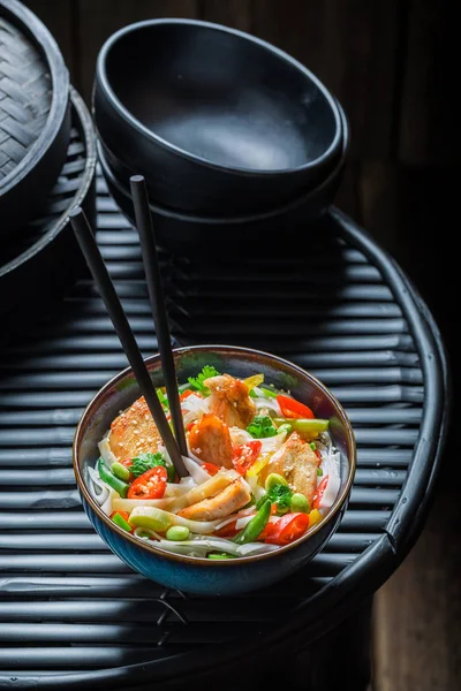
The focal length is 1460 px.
what is distance of the black empty bowl at (231, 226) to the camera
Round it. -> Maybe 99 centimetres.
What's the z-distance of the wooden chopstick at (158, 302) from the camera? Round it. -> It's about 74 centimetres away.
how far away is point (59, 278) from the wooden chopstick at (158, 302)
Round it. -> I get 26 centimetres.
